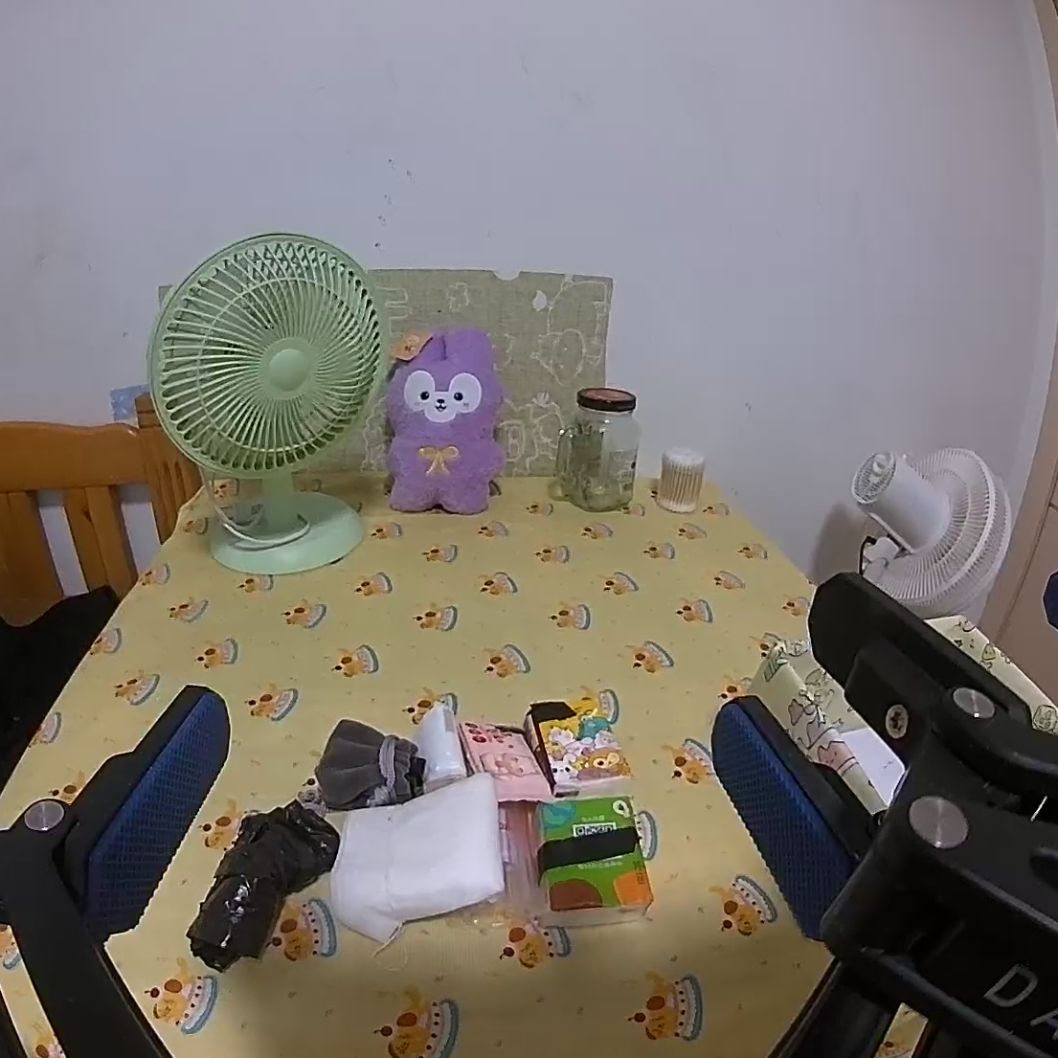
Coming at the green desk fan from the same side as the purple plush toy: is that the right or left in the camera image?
right
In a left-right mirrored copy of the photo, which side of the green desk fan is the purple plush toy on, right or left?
left
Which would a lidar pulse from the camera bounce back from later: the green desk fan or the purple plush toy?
the purple plush toy
